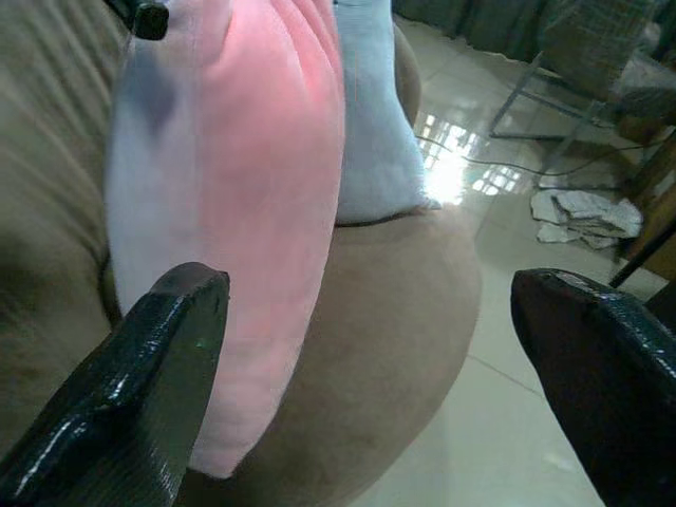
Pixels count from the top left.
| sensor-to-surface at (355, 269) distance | 53.9 cm |
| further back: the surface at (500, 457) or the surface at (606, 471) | The surface at (500, 457) |
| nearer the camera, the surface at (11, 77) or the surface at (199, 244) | The surface at (199, 244) |
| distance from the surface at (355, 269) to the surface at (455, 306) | 14.4 cm |
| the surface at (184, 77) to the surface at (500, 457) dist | 86.2 cm |
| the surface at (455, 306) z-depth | 56.2 cm |
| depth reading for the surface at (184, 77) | 17.8 cm |
